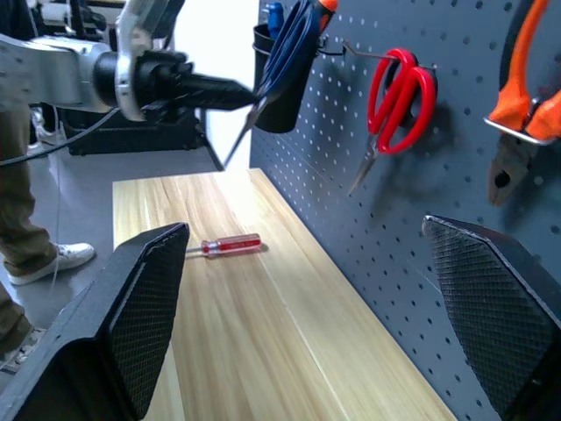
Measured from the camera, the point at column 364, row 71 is 37.2 centimeters away.
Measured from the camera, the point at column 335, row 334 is 38.6 centimeters away.
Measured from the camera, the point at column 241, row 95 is 30.8 centimeters away.
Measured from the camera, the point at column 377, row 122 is 31.7 centimeters away.
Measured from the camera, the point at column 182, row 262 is 9.6 centimeters away.
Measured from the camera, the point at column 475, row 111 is 25.7 centimeters away.
